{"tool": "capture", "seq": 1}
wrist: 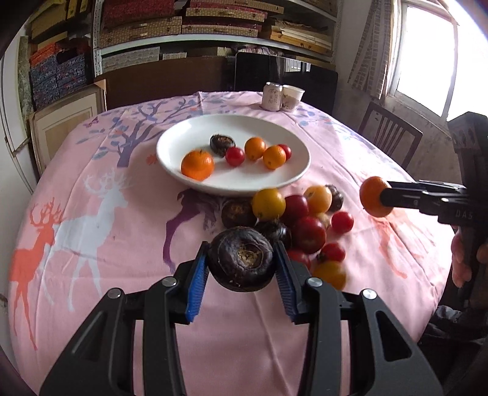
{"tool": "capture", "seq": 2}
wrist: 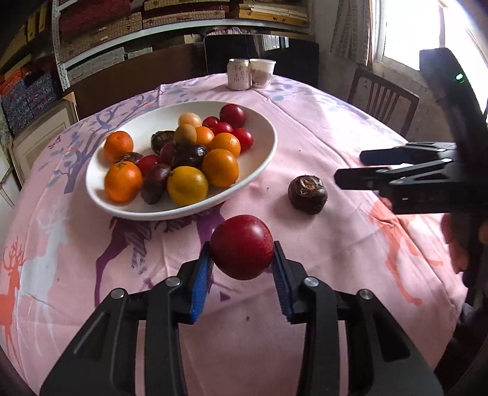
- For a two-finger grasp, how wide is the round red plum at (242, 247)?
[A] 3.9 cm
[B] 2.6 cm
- A
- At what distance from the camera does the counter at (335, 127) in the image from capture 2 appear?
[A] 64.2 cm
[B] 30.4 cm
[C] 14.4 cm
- B
